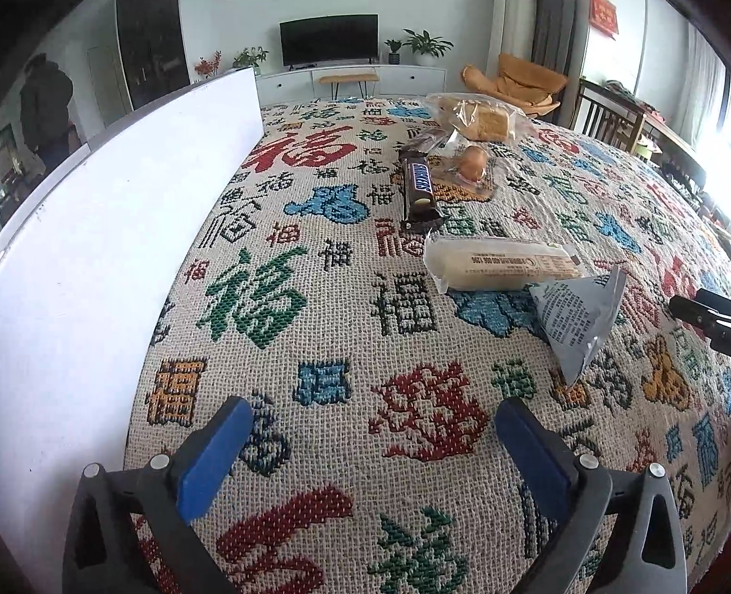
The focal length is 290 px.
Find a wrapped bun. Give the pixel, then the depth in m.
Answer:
(472, 166), 0.212 m

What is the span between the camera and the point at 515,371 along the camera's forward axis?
11.6 cm

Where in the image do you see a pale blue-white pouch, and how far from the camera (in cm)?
(577, 318), 10.4 cm

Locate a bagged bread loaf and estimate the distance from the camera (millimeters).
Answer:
(479, 119), 269 millimeters

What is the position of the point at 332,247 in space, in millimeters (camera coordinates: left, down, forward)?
(20, -29, 168)

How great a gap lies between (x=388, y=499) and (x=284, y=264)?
0.429 feet

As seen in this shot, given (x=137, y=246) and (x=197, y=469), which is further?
(x=137, y=246)

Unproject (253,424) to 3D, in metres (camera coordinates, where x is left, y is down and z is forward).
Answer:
(0.046, 0.051, 0.103)

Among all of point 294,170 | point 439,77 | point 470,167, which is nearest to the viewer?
point 470,167

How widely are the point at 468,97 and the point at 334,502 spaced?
39.3 centimetres

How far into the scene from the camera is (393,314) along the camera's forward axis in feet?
0.45

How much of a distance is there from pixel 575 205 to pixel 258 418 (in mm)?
303

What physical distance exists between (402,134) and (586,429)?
331 mm

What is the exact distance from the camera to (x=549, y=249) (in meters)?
0.15

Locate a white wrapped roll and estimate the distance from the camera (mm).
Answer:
(502, 269), 134 mm

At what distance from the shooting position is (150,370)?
118 mm

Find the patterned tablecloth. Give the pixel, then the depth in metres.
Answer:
(322,322), 0.135 metres

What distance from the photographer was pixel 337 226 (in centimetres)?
18.2

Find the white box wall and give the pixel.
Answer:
(112,238)

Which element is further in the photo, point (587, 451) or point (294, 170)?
point (294, 170)

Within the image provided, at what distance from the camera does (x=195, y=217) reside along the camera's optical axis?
181 millimetres

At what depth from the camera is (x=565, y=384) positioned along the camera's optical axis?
0.11 m

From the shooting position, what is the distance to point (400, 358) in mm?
122
